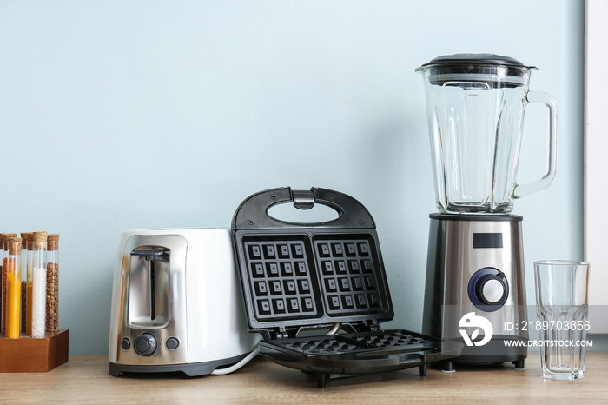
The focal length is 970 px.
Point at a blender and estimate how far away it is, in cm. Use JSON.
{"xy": [479, 202], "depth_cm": 122.5}
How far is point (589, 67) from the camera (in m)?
1.299
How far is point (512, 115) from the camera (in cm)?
122.6
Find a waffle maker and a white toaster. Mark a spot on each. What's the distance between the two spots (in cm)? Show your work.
Waffle maker: pixel (322, 289), depth: about 120.2 cm
White toaster: pixel (176, 303), depth: about 112.0 cm
Difference across the image: about 17.1 cm
Depth difference = 120.2 - 112.0 = 8.2 cm
Straight-line distance = sqrt(difference across the image^2 + depth difference^2) = sqrt(17.1^2 + 8.2^2) = 19.0 cm
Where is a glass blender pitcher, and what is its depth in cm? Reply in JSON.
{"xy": [480, 130], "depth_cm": 122.2}
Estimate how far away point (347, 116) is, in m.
1.312
